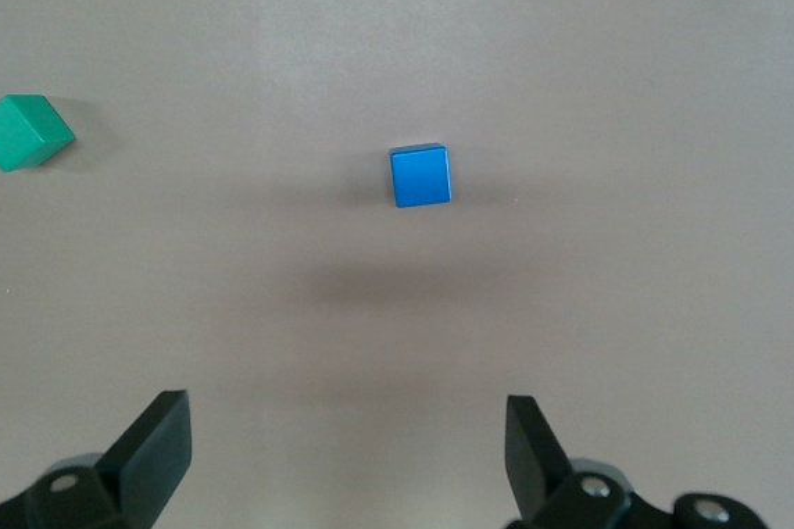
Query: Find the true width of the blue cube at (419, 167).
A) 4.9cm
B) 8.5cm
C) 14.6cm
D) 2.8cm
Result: A
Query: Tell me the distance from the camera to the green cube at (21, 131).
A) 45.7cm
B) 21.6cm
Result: A
